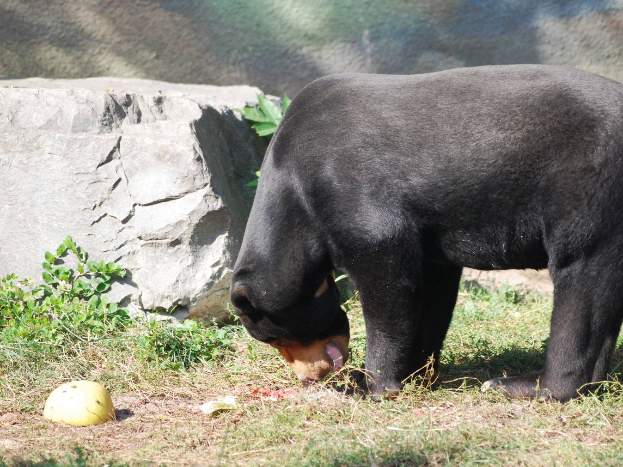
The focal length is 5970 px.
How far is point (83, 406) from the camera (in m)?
12.159
